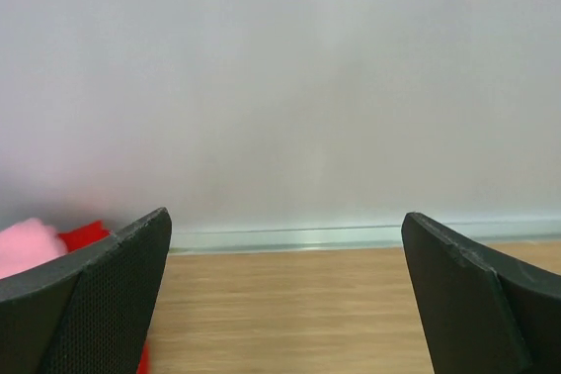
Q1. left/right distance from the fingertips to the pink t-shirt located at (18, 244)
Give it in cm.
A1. left by 32.1 centimetres

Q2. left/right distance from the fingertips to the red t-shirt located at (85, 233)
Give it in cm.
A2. left by 26.8 centimetres

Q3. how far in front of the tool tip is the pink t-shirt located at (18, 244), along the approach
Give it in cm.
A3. 14.1 centimetres

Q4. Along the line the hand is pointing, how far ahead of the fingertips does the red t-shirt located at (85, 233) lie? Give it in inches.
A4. 6.9 inches

